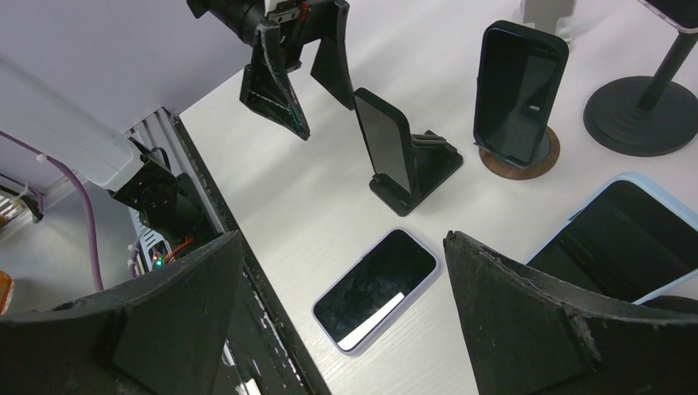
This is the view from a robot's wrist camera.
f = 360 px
Q1. On a centred gripper, which side is a bumper pad against the black stand located at (640, 111) least needed, left or right? Answer in JSON.
A1. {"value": "left"}

Q2. Cropping away the half of the image without the black stand located at (640, 111), which half would be kept, left or right? Answer in JSON.
A2. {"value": "right"}

